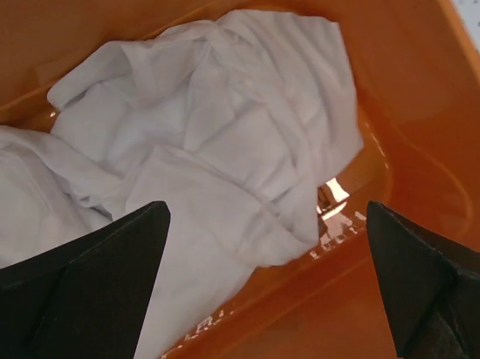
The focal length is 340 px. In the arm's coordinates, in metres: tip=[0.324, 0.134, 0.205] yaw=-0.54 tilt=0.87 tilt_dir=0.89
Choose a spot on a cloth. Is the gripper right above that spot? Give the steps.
Cloth: pixel (222, 119)
Spot straight below the gripper: (245, 183)
Error right in the picture ≈ -0.019 m
Error up in the picture ≈ 0.054 m
Picture right, in the arm's axes = (cos(yaw), sin(yaw)) = (cos(-0.54), sin(-0.54)) = (0.858, -0.514)
Picture up, in the arm's axes = (-sin(yaw), cos(yaw)) = (0.514, 0.858)
Move = error right · picture right + error up · picture up = -0.019 · (0.858, -0.514) + 0.054 · (0.514, 0.858) = (0.011, 0.056) m
New position = tip + move = (0.324, 0.134) + (0.011, 0.056) = (0.335, 0.190) m
Distance to move = √(0.011² + 0.056²) = 0.057 m
Lined up (within 0.02 m)? 0.057 ≥ 0.02, so no
